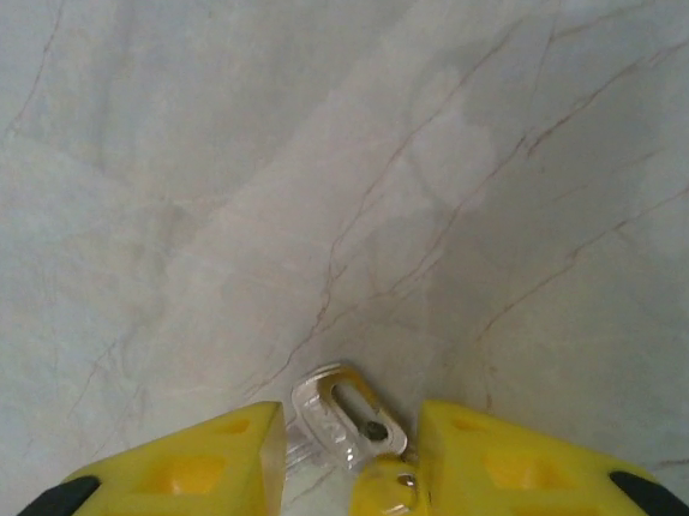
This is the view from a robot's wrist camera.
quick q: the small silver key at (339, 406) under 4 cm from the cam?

No.

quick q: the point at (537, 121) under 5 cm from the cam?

No.

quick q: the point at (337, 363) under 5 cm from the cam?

No.

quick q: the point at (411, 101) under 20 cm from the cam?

Yes.

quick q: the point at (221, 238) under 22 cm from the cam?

Yes.

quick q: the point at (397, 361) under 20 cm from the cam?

Yes.

